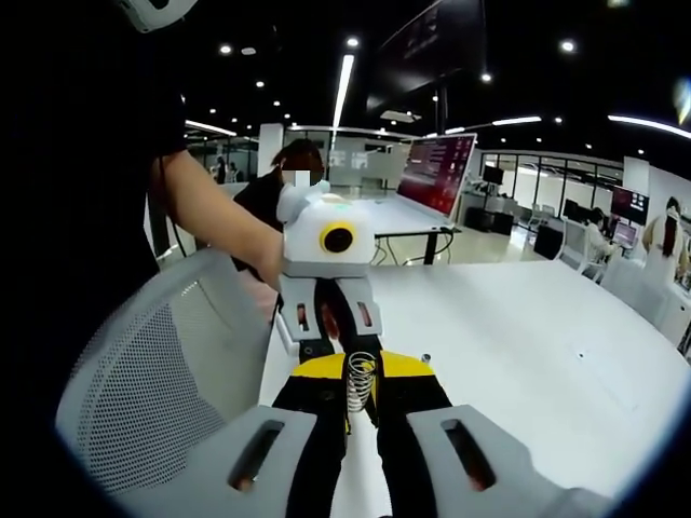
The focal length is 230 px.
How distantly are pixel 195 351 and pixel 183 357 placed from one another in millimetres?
23

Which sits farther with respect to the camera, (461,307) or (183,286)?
(461,307)

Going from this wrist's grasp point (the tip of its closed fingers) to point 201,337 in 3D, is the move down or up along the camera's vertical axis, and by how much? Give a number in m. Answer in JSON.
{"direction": "down", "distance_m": 0.038}

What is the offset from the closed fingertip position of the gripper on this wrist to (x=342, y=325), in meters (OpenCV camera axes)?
(-0.015, -0.001, 0.065)

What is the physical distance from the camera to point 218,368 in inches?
8.69

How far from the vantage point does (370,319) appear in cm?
18.1

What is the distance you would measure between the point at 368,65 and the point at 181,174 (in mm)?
3831

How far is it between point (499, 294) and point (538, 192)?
19.271 feet

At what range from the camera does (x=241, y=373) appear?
0.254m

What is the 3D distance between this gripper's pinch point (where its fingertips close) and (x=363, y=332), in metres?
0.045

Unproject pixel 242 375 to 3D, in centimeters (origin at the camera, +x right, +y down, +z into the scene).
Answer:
(-15.5, 16.5, 25.5)

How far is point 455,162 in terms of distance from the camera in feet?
1.673

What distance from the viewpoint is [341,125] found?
16.866 ft

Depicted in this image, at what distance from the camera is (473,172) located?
5291 millimetres

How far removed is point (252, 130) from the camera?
15.460 ft

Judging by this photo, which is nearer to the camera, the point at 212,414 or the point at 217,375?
the point at 212,414

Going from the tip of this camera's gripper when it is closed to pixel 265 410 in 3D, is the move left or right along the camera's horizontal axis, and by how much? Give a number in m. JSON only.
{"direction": "left", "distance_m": 0.033}

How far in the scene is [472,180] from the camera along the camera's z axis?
502.3 centimetres

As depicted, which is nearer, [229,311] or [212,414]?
[212,414]

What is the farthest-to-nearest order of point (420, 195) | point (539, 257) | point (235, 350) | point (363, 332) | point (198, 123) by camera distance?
point (198, 123)
point (539, 257)
point (420, 195)
point (235, 350)
point (363, 332)

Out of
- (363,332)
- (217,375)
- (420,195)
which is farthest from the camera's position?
(420,195)

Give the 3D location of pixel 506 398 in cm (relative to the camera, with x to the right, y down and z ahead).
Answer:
(22.0, 21.0, 22.9)

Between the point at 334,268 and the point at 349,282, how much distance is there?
0.074 ft

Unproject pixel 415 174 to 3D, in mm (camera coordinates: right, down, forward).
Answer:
(194, -262, 702)

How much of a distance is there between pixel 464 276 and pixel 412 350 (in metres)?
0.370

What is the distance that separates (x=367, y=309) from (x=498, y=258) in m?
3.746

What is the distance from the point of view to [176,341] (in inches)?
7.01
